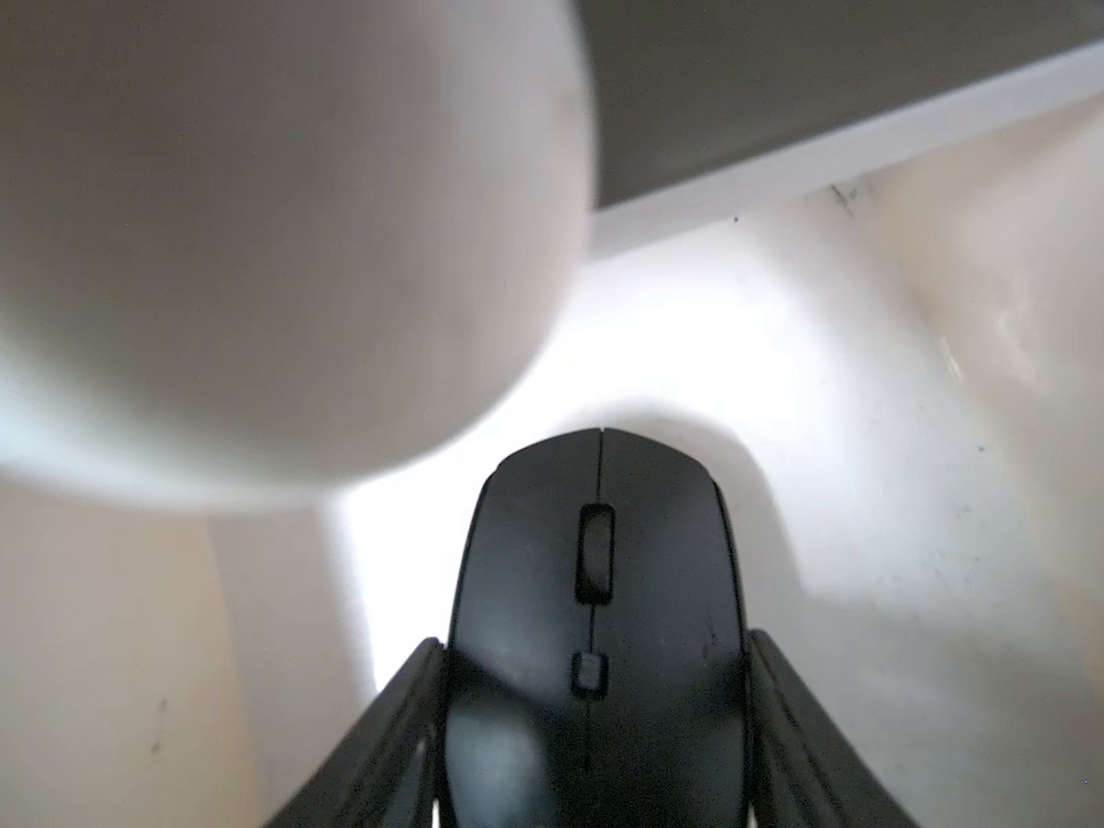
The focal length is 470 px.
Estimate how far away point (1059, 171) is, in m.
0.077
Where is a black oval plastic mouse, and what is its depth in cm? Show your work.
Position in the image: (597, 694)
Edges: (451, 628), (744, 628)
Size in pixels = 744 - 451 = 293 px
Actual size ~ 5.2 cm
Distance from the camera = focal length * actual size / size in pixels = 470 * 5.2 / 293 = 8.3 cm
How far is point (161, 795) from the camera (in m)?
0.085
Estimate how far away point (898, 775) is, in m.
0.097
